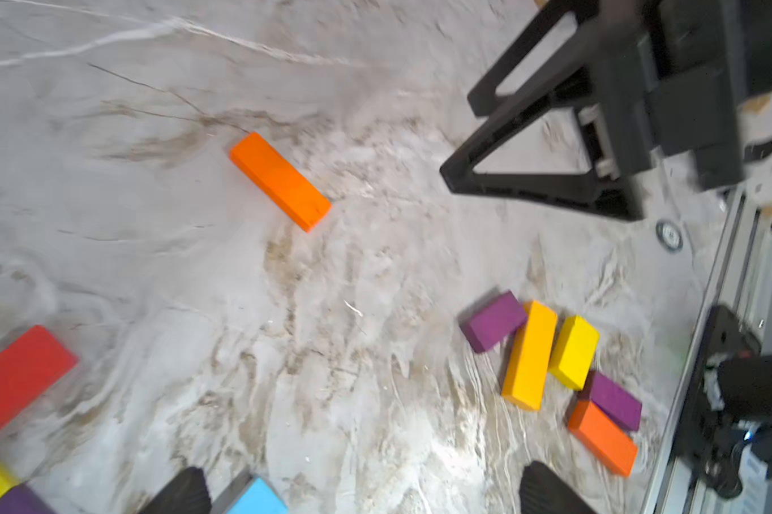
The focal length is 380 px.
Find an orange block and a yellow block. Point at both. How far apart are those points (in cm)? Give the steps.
Orange block: pixel (256, 158), depth: about 31.5 cm
Yellow block: pixel (527, 368), depth: about 33.4 cm
Gap in the image plane: about 28.7 cm
Depth gap = 33.4 - 31.5 = 1.9 cm
Straight-line distance = sqrt(gap in the image plane^2 + depth gap^2) = sqrt(28.7^2 + 1.9^2) = 28.8 cm
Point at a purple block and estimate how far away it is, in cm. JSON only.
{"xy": [501, 316], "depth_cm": 34.3}
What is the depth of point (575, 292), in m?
0.40
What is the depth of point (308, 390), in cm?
28.4
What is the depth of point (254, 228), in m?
0.31
